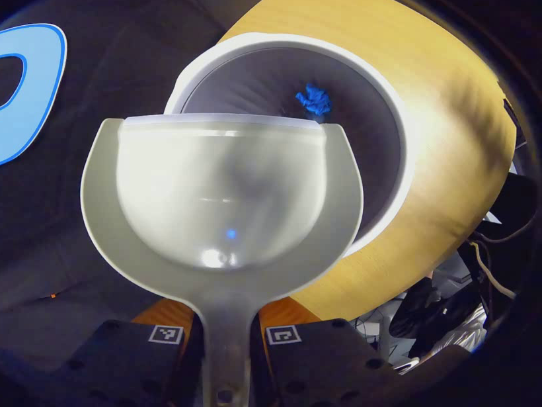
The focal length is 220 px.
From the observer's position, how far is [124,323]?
0.196 ft

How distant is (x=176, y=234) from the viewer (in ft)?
0.398

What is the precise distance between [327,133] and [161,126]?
11.0cm

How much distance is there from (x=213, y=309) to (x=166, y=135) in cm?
11.7

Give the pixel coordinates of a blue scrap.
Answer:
[314,101]

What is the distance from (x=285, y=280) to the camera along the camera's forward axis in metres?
0.120

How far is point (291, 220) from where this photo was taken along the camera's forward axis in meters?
0.144

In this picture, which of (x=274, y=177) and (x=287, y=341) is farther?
(x=274, y=177)

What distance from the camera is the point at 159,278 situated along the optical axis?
0.338 feet

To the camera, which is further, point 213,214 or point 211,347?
point 213,214

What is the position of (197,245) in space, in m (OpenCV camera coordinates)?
(-0.046, 0.030, 0.126)

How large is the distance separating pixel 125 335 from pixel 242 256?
0.091 metres

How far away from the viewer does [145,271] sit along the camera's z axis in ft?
0.329

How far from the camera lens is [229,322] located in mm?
93

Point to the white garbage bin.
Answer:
[384,96]

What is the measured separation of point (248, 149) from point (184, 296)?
105 mm

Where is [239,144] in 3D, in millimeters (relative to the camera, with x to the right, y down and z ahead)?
(-18, -41, 125)

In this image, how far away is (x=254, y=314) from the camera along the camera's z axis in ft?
0.315
